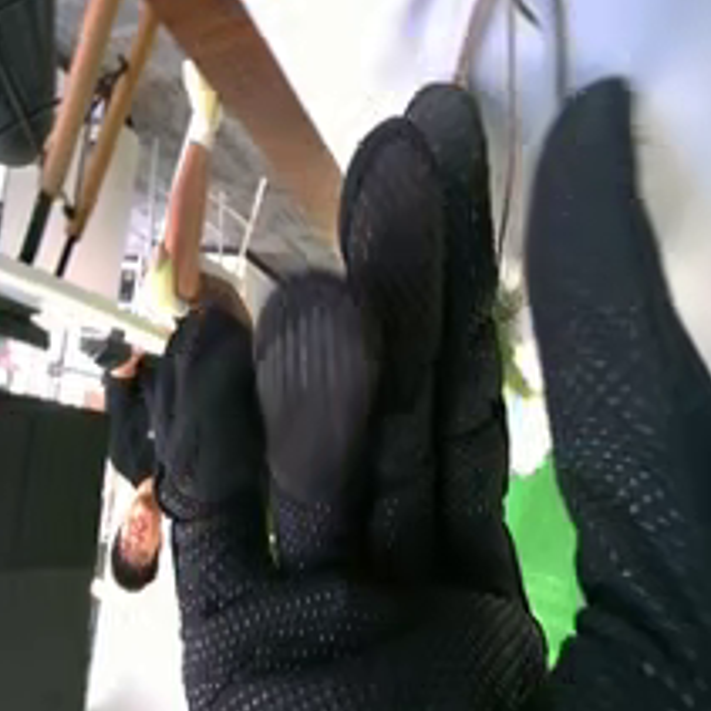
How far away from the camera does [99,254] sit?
1888mm

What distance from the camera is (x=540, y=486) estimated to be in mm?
1180

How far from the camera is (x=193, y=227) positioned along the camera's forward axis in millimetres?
1735

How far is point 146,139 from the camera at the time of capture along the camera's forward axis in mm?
2166

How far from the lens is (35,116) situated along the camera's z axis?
76.3 centimetres

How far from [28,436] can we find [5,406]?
0.039m

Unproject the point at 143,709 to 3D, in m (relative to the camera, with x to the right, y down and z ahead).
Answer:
(-1.607, 1.509, 2.891)

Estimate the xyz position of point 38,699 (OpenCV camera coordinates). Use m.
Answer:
(-0.479, 0.293, 0.583)

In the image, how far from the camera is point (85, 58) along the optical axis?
0.606 meters

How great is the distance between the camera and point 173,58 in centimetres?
169.5

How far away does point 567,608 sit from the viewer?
1.117 m

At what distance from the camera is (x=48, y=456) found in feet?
2.036

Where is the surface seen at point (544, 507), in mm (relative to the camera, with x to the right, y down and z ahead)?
(590, 267, 1170)
